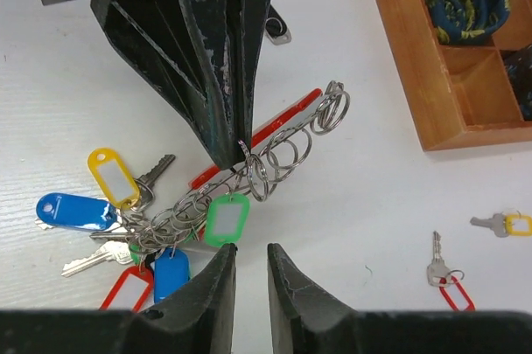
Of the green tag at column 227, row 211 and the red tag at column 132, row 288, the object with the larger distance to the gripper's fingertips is the red tag.
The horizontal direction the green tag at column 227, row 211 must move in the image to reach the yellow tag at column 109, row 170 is left.
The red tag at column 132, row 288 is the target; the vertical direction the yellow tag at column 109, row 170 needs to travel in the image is down.
